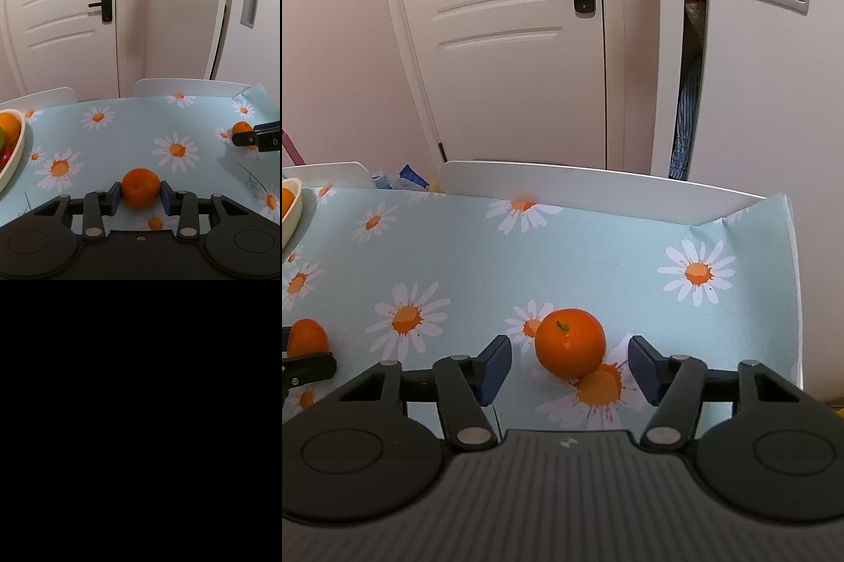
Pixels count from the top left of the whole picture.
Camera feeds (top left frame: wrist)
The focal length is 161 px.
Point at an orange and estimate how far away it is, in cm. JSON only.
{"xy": [140, 187], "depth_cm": 13.4}
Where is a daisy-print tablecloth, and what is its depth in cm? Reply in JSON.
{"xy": [121, 137], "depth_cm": 22.2}
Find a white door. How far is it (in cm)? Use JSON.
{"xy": [67, 47], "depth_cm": 84.9}
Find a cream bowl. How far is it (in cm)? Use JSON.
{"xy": [17, 150], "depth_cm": 15.8}
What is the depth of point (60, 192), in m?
0.17
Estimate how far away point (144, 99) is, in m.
0.28
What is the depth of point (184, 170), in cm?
19.0
